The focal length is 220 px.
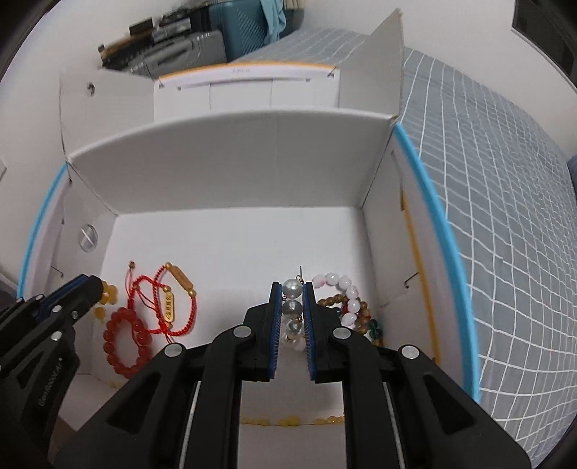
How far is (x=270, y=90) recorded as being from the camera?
31.6 centimetres

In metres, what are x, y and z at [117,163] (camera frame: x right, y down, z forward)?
(-0.175, -0.071, 0.158)

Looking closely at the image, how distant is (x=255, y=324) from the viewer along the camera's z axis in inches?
3.33

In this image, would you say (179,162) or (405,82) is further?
(405,82)

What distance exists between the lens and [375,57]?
0.533ft

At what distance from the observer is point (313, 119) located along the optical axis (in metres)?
0.15

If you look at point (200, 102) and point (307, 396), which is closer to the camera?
point (307, 396)

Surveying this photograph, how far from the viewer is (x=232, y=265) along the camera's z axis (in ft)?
0.68

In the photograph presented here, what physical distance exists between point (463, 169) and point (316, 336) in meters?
0.40

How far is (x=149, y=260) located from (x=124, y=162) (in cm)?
10.9

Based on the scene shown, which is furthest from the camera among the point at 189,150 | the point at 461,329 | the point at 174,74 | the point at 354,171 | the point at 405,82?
the point at 405,82

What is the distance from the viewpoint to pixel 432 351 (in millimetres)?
97

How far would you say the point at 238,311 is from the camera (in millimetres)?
187

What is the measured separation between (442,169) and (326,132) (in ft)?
0.85

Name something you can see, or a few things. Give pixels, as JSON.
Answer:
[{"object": "grey checked cover", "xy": [505, 235]}, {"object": "red bead bracelet", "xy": [123, 343]}]

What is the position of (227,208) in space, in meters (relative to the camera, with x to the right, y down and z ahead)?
(-0.075, -0.030, 0.239)

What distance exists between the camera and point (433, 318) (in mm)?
102

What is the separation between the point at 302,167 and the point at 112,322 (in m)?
0.25
